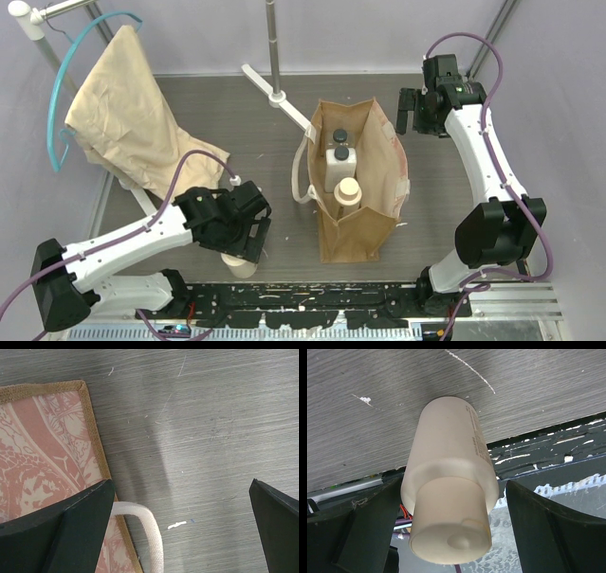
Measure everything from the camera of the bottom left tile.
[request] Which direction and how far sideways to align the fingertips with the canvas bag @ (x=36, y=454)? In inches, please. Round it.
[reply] left 4 inches
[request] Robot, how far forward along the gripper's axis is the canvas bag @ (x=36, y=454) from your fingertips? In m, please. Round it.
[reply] approx. 0.04 metres
